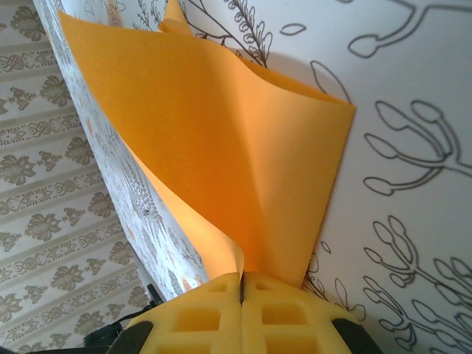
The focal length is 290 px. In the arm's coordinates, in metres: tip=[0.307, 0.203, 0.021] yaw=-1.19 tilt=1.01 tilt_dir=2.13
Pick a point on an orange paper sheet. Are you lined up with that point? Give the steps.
Orange paper sheet: at (237, 143)
Spot straight below the gripper: (269, 270)
Error right in the image ~ -0.010 m
Error up in the image ~ 0.046 m
Image right, in the arm's axes = (cos(yaw), sin(yaw)) = (cos(-1.19), sin(-1.19)) = (0.372, -0.928)
Image up, in the arm's axes = (-sin(yaw), cos(yaw)) = (0.928, 0.372)
Move = error right * image right + error up * image up = -0.010 * (0.372, -0.928) + 0.046 * (0.928, 0.372) = (0.039, 0.026) m
New position = tip + move = (0.307, 0.203) + (0.039, 0.026) = (0.346, 0.229) m
Length of the move = sqrt(0.039**2 + 0.026**2) = 0.047 m
Lined up (within 0.02 m)? 0.047 >= 0.02, so no
